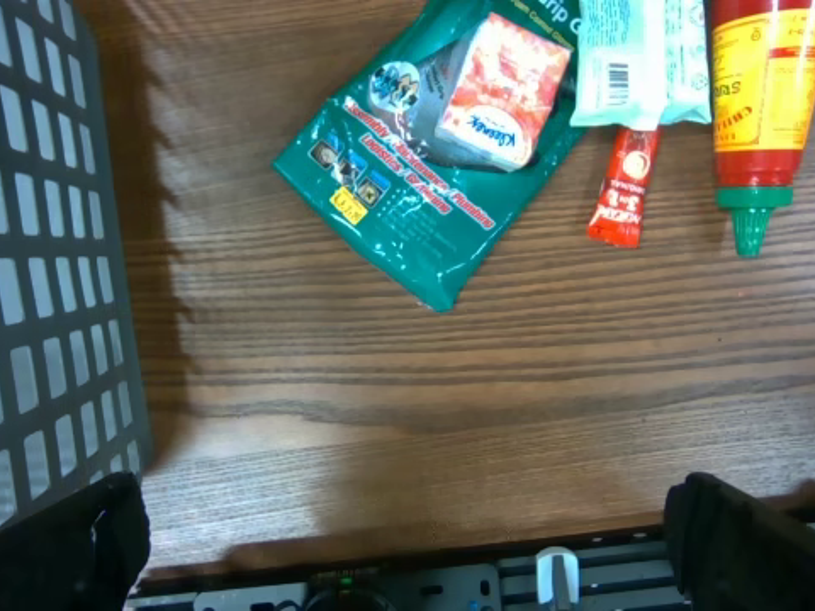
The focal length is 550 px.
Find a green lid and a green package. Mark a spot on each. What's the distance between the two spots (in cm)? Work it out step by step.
Green lid: pixel (749, 202), depth ≈ 32.3 cm
Green package: pixel (425, 153), depth ≈ 32.6 cm
Difference across the image ≈ 19.4 cm
Depth difference = 32.6 - 32.3 = 0.3 cm
Distance = sqrt(difference across the image^2 + depth difference^2) = sqrt(19.4^2 + 0.3^2) = 19.4 cm
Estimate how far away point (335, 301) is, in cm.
36.2
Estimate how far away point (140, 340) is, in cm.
36.4
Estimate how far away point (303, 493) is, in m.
0.376
